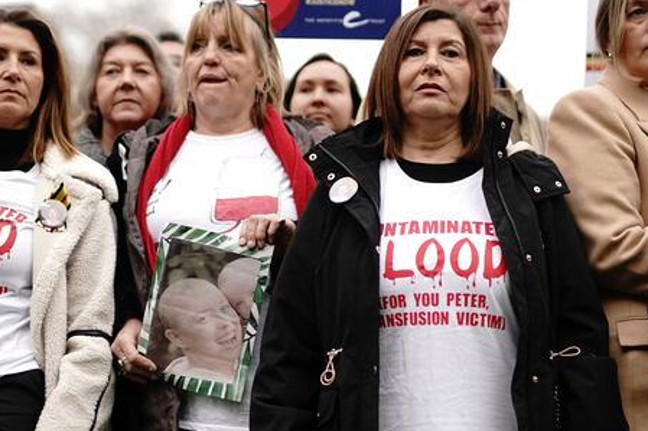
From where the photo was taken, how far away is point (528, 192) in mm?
3601

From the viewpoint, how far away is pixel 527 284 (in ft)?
11.3

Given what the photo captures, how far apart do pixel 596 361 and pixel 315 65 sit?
391cm

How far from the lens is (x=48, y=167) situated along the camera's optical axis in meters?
4.19

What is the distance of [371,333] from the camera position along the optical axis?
3.42 m

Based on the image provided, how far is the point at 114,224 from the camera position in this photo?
4.24 m

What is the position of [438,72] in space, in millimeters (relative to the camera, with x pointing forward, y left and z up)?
(3725, -343, 430)

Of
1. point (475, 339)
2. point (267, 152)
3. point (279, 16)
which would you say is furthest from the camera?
point (279, 16)

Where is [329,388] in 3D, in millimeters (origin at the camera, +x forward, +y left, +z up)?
(3448, -16, -485)

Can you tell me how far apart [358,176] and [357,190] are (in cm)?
6

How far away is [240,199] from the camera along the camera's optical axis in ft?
13.3

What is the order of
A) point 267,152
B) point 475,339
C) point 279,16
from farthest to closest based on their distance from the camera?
point 279,16
point 267,152
point 475,339

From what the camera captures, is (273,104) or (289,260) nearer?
(289,260)

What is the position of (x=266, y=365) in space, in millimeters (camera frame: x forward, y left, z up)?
(3556, 167, -434)

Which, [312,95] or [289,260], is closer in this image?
[289,260]

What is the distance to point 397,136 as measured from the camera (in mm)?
3788

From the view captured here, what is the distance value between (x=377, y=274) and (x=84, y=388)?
1063mm

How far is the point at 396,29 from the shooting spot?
12.7 feet

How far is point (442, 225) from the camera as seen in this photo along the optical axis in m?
3.55

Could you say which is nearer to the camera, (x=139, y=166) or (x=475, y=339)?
(x=475, y=339)

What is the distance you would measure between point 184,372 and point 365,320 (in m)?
0.78

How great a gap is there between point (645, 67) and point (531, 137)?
2.42ft

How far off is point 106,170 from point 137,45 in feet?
5.51
